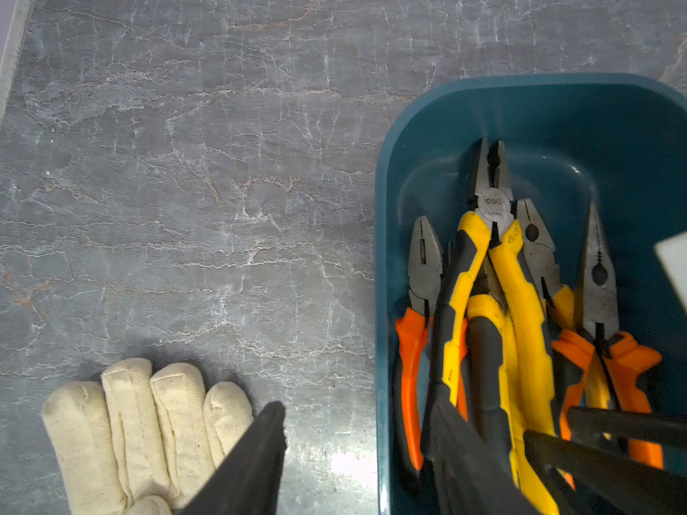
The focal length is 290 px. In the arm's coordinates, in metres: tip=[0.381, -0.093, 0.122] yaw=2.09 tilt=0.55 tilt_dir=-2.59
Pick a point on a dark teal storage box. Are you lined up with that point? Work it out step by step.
Dark teal storage box: pixel (607, 136)
Where the gripper would land: (355, 344)
Gap right in the picture ≈ 0.145 m
Gap up in the picture ≈ 0.119 m
Picture right, in the arm's axes = (cos(yaw), sin(yaw)) = (cos(2.09), sin(2.09)) = (-0.496, 0.868)
Picture up, in the arm's axes = (-sin(yaw), cos(yaw)) = (-0.868, -0.496)
Move = gap right * picture right + gap up * picture up = 0.145 * (-0.496, 0.868) + 0.119 * (-0.868, -0.496) = (-0.175, 0.067) m
New position = tip + move = (0.381, -0.093) + (-0.175, 0.067) = (0.206, -0.026) m
Distance to move = sqrt((-0.175)^2 + 0.067^2) = 0.187 m
Lined up (within 0.02 m)? 0.187 >= 0.02, so no
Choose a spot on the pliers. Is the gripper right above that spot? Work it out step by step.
Pliers: pixel (412, 326)
Where the gripper would land: (355, 344)
Gap right in the picture ≈ 0.034 m
Gap up in the picture ≈ 0.016 m
Picture right, in the arm's axes = (cos(yaw), sin(yaw)) = (cos(2.09), sin(2.09)) = (-0.496, 0.868)
Picture up, in the arm's axes = (-sin(yaw), cos(yaw)) = (-0.868, -0.496)
Move = gap right * picture right + gap up * picture up = 0.034 * (-0.496, 0.868) + 0.016 * (-0.868, -0.496) = (-0.031, 0.022) m
New position = tip + move = (0.381, -0.093) + (-0.031, 0.022) = (0.350, -0.071) m
Distance to move = sqrt((-0.031)^2 + 0.022^2) = 0.038 m
Lined up (within 0.02 m)? 0.038 >= 0.02, so no
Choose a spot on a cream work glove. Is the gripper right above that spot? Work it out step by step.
Cream work glove: pixel (143, 437)
Where the gripper would land: (355, 344)
Gap right in the picture ≈ -0.140 m
Gap up in the picture ≈ -0.055 m
Picture right, in the arm's axes = (cos(yaw), sin(yaw)) = (cos(2.09), sin(2.09)) = (-0.496, 0.868)
Picture up, in the arm's axes = (-sin(yaw), cos(yaw)) = (-0.868, -0.496)
Move = gap right * picture right + gap up * picture up = -0.140 * (-0.496, 0.868) + (-0.055) * (-0.868, -0.496) = (0.117, -0.094) m
New position = tip + move = (0.381, -0.093) + (0.117, -0.094) = (0.498, -0.187) m
Distance to move = sqrt(0.117^2 + (-0.094)^2) = 0.150 m
Lined up (within 0.02 m)? 0.150 >= 0.02, so no
